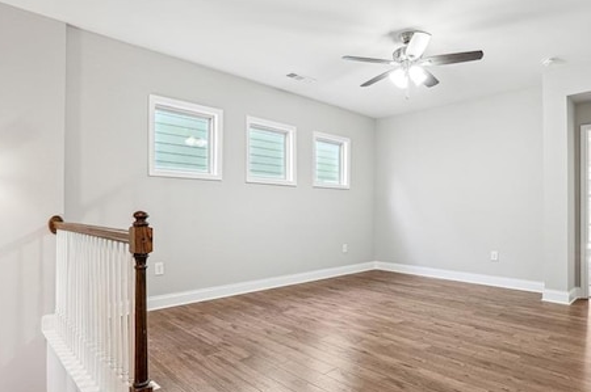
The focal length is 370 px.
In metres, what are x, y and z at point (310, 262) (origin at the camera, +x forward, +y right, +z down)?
(5.65, 0.25, 1.06)

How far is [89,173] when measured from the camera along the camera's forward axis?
12.3 feet

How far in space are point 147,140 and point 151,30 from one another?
43.2 inches

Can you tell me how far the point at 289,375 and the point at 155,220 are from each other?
248 centimetres

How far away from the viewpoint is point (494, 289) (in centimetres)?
487

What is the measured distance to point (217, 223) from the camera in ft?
15.2

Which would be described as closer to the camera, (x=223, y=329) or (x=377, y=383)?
(x=377, y=383)

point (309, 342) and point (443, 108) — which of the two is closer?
point (309, 342)

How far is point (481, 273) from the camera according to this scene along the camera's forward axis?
5229 millimetres

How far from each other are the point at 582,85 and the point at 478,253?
2508 mm

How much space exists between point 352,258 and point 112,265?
15.5 ft

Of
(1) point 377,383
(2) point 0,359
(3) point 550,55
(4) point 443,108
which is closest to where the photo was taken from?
(1) point 377,383

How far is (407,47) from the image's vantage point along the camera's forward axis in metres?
3.48

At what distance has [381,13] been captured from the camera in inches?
124

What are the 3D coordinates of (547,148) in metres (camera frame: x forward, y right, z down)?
(4.33, 3.08, -0.57)

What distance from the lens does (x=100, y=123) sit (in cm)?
384

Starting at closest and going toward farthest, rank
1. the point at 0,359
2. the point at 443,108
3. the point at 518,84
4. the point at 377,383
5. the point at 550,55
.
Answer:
1. the point at 377,383
2. the point at 0,359
3. the point at 550,55
4. the point at 518,84
5. the point at 443,108

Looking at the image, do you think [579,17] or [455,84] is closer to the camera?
[579,17]

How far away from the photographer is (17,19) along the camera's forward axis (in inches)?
130

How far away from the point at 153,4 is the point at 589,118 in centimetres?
501

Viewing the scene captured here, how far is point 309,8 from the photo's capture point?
3.16 meters

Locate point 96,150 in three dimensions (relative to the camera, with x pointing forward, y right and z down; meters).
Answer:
(3.80, -1.96, -0.44)

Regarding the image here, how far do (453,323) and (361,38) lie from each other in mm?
2908
